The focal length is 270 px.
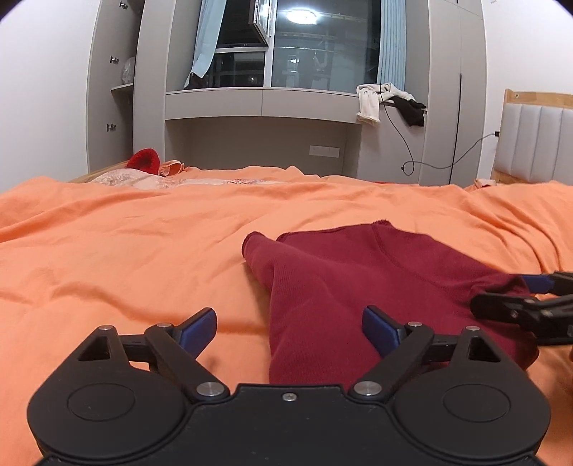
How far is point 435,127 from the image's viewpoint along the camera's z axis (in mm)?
1593

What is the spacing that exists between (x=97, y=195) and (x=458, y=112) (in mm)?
2173

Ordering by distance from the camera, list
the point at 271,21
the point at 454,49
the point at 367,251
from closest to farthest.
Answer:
the point at 367,251 < the point at 454,49 < the point at 271,21

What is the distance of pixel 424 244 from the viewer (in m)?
0.280

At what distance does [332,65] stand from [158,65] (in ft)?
5.281

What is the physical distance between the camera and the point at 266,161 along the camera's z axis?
220.6cm

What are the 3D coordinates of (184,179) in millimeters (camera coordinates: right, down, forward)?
(-388, -246, 877)

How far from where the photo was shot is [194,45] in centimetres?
166.9

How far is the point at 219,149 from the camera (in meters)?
2.138

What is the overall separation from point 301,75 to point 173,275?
2542mm

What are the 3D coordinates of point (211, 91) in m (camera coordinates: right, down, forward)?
(-0.547, -1.050, 1.508)

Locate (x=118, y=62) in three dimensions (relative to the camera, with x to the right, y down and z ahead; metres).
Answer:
(-1.401, -1.488, 1.388)

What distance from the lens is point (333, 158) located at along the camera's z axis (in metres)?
2.201

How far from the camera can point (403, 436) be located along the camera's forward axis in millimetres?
45

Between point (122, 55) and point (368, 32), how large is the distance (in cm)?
231.0

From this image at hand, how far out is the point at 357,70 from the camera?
2148 mm

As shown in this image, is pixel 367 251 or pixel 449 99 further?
pixel 449 99

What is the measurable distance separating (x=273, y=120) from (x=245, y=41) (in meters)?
0.894

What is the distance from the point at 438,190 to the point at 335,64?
7.335ft

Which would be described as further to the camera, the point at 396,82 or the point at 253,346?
the point at 396,82

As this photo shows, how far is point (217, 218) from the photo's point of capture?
1.342 ft

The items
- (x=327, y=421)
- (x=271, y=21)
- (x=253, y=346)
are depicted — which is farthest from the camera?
(x=271, y=21)

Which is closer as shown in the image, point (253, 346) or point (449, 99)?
point (253, 346)
